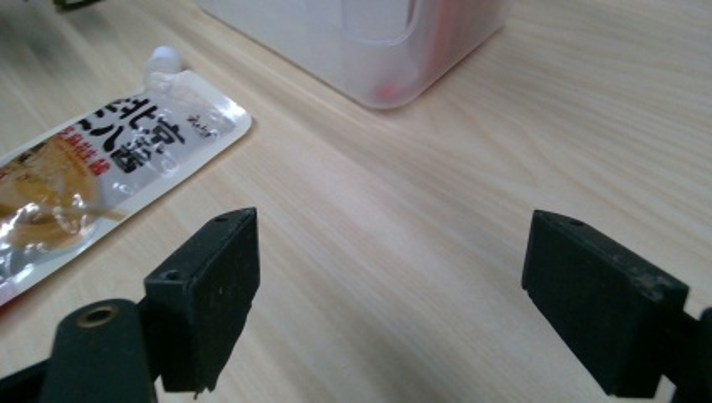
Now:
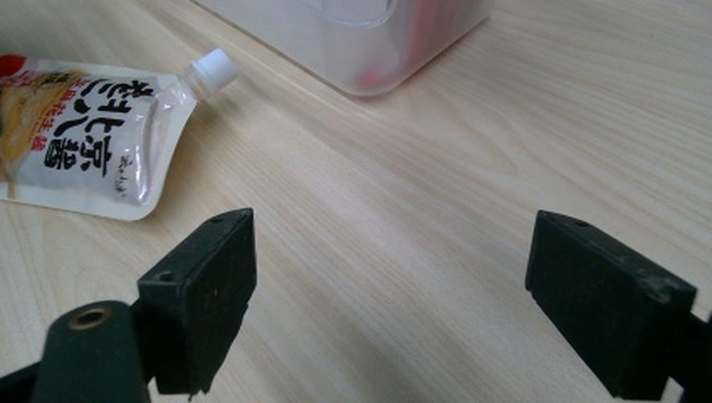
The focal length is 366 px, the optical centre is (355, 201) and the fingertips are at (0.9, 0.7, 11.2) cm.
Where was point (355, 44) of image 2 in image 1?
[374, 60]
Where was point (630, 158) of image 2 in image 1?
[651, 167]
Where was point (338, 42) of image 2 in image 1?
[358, 59]
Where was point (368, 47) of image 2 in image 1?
[387, 63]
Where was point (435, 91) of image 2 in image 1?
[453, 102]
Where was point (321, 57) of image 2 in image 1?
[340, 72]
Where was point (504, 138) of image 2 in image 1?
[523, 148]
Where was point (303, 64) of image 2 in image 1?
[321, 77]
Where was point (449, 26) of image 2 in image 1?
[465, 37]
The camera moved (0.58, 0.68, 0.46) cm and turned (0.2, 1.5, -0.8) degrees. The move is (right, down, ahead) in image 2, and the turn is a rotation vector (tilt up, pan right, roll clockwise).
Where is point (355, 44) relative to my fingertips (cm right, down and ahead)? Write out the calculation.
In image 1: (374, 60)
Lens distortion: small
Corrected for the turn = (374, 60) rotated by (-0.2, -1.5, 0.8) degrees = (366, 62)
Shift in y = 62 - 44 = 18 px
Pixels from centre = 62 - 201 = -139 px
Depth = (focal length * move down - pixels from centre * move ahead) / shift = (366 * 0.68 - (-139) * 0.46) / 18 = (248.88 - (-63.94)) / 18 = 312.82 / 18 = 17.4 cm
Right of the camera = (x - centre x) * depth / focal length = (355 - 355) * 17.4 / 366 = 0.0 cm
Down from the camera = (y - centre y) * depth / focal length = (44 - 201) * 17.4 / 366 = -7.5 cm
Offset = (right, down, depth) - fingertips = (0.0, -7.5, 17.4) - (0.9, 0.7, 11.2) = (-0.9, -8.2, 6.2) cm
If I closed now, would that point be between the fingertips? no
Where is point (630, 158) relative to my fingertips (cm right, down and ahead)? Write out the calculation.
In image 1: (651, 167)
Lens distortion: small
Corrected for the turn = (651, 167) rotated by (-0.2, -1.5, 0.8) degrees = (636, 173)
Shift in y = 173 - 158 = 15 px
Pixels from centre = 173 - 201 = -28 px
Depth = (focal length * move down - pixels from centre * move ahead) / shift = (366 * 0.68 - (-28) * 0.46) / 15 = (248.88 - (-12.88)) / 15 = 261.76 / 15 = 17.5 cm
Right of the camera ~ 13.3 cm
Down from the camera ~ -2.1 cm
Offset = (right, down, depth) - fingertips = (13.3, -2.1, 17.5) - (0.9, 0.7, 11.2) = (12.4, -2.8, 6.3) cm
If I closed now, would that point be between the fingertips? no
